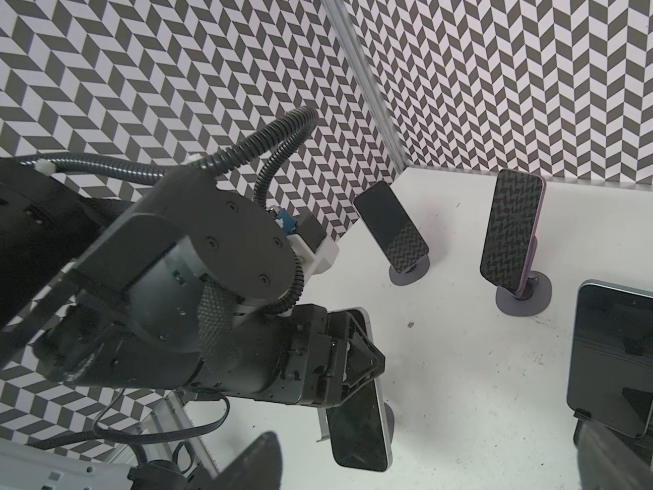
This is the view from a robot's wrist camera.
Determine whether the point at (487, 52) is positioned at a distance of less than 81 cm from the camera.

Yep

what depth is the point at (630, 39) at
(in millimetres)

The point at (630, 39) sits about 369 mm away.

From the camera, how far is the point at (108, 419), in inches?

Around 28.2 in.

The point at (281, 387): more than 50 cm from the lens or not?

Nope

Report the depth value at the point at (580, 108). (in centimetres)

Depth: 46.9 cm.

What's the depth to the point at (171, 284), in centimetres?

Somewhere near 16.9 cm.

